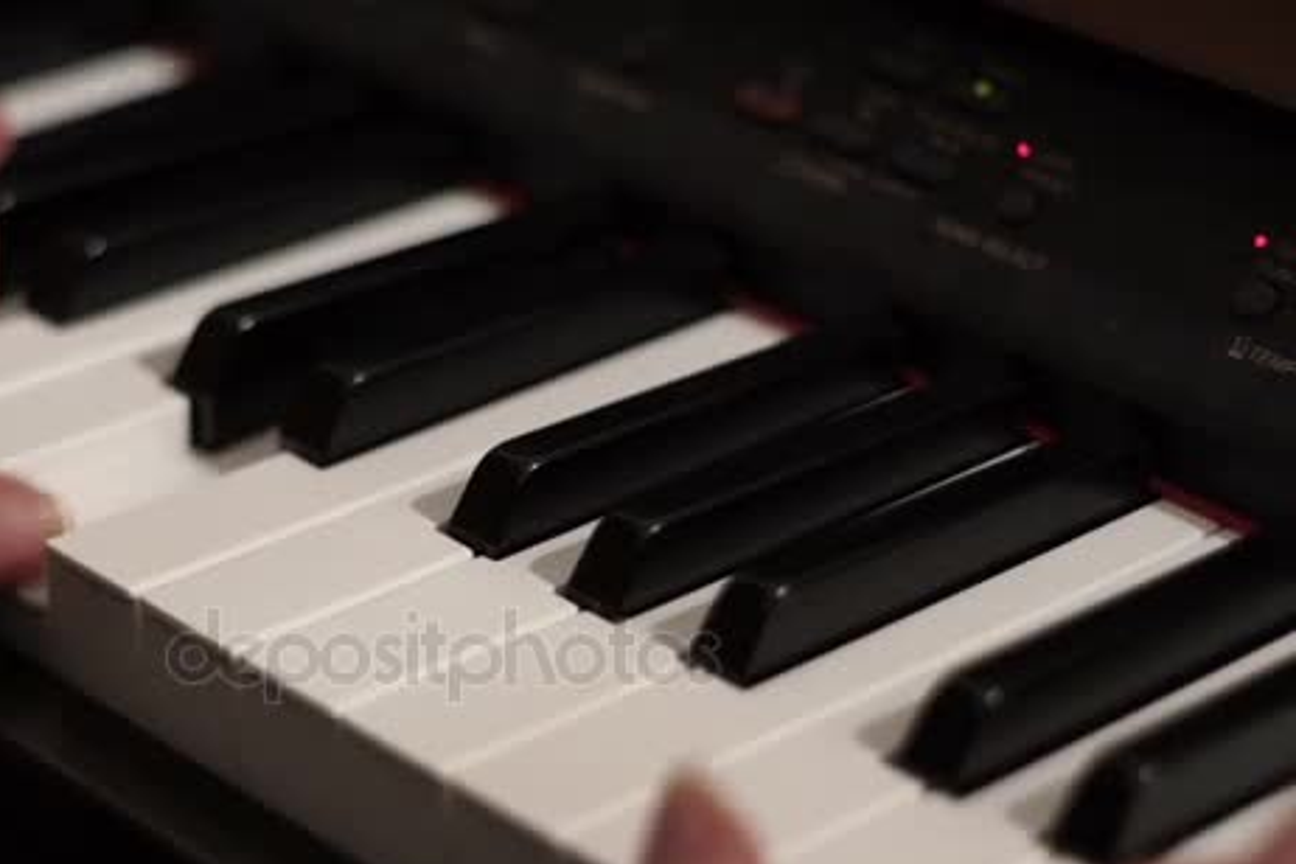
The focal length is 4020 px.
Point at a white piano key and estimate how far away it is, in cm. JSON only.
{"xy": [814, 691], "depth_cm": 57.4}
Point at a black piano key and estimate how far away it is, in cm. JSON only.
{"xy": [663, 441], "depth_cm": 62.7}
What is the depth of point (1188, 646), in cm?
57.7
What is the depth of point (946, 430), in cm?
62.8
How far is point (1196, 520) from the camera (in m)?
0.619
